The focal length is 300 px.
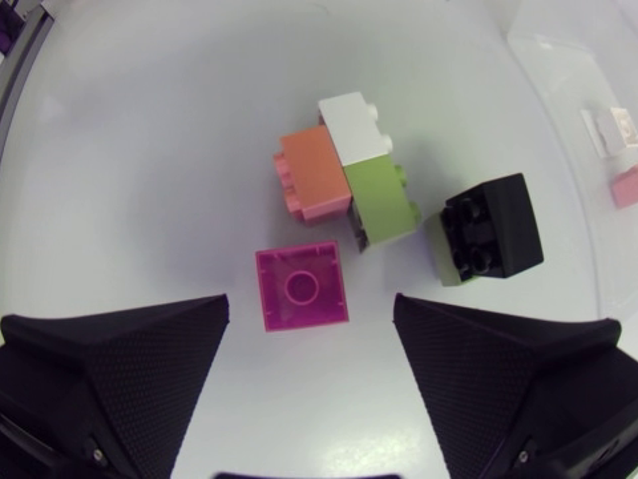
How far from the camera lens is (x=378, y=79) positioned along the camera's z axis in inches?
6.00

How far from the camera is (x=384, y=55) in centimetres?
15.6

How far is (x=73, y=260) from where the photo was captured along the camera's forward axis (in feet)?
0.46

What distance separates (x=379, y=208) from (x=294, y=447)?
119mm

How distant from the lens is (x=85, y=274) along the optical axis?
13.7 cm

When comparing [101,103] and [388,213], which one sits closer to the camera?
[388,213]

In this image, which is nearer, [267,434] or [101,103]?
[267,434]

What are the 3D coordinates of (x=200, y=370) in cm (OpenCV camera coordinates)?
(-3.8, 4.2, 8.5)

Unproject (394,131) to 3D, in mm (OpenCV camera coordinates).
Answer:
(39, -56, 147)

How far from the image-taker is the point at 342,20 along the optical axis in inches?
6.36

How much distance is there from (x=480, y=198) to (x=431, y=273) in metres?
0.06

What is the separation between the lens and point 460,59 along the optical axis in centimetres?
15.6

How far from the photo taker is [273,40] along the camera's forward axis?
0.16 m

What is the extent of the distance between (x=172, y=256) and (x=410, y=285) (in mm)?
116

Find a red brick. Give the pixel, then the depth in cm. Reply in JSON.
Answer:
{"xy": [299, 285], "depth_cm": 11.6}

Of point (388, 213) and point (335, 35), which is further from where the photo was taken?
point (335, 35)

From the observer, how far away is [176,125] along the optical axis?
15.0 cm

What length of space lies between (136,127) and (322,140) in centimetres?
12.3
